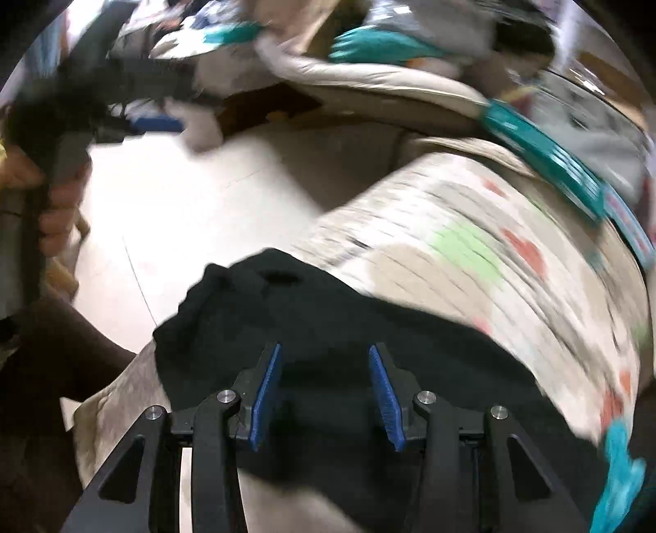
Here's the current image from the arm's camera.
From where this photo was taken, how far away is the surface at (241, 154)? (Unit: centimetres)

~87.7 cm

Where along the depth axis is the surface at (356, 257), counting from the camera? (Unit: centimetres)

~24.7 cm

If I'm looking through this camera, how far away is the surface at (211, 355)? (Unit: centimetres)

~16.7 cm

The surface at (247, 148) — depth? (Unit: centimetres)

~90.0 cm

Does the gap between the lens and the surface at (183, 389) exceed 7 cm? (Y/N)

Y

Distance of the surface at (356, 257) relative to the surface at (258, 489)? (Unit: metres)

~0.225 m

